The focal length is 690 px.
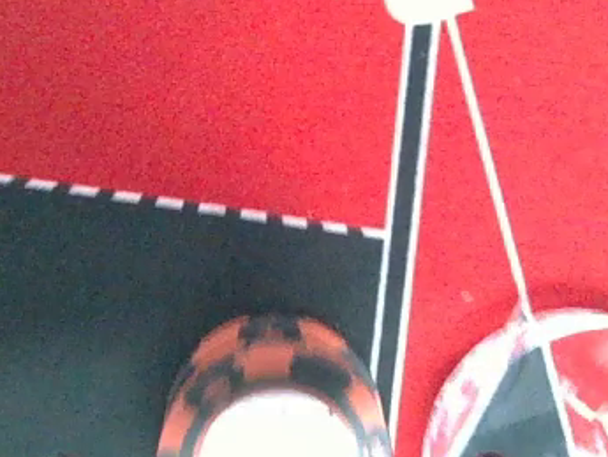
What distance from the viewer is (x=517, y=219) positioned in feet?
0.441

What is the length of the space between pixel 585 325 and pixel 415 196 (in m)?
0.042

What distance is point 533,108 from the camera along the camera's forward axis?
13.3 centimetres

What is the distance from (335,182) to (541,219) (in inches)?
1.61

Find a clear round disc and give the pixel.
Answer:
(582,431)

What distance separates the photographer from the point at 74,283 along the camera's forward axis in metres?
0.123

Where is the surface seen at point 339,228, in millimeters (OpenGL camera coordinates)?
(6, 0, -129)

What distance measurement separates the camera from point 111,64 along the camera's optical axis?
12.0 cm

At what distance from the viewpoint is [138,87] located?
0.121 m

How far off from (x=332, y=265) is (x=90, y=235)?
0.146ft

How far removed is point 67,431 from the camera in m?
0.125

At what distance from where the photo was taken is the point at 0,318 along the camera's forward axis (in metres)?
0.121

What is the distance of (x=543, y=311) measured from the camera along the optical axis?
137 millimetres

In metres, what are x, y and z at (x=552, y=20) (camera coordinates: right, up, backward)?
(0.046, 0.038, -0.132)
